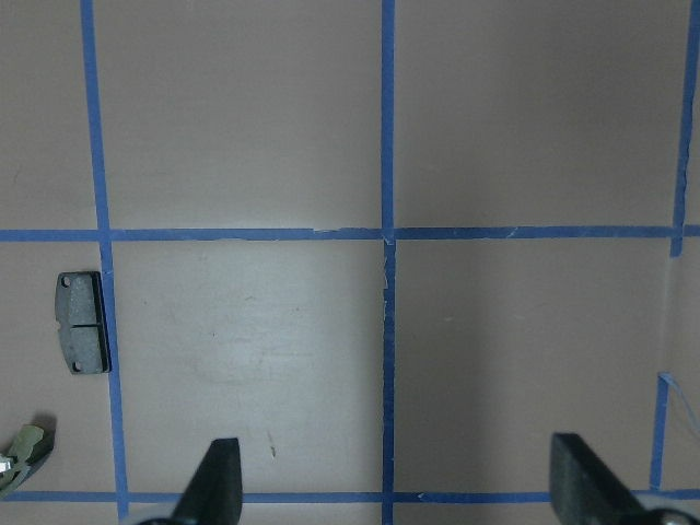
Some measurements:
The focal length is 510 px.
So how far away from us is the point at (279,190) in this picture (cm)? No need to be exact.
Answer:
Around 42 centimetres
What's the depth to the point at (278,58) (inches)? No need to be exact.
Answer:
Around 16 inches
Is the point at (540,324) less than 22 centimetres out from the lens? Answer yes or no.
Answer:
No
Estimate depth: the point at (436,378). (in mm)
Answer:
Around 445 millimetres
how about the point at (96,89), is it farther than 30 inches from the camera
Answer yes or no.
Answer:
No
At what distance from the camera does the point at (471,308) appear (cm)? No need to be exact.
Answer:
Around 44 centimetres
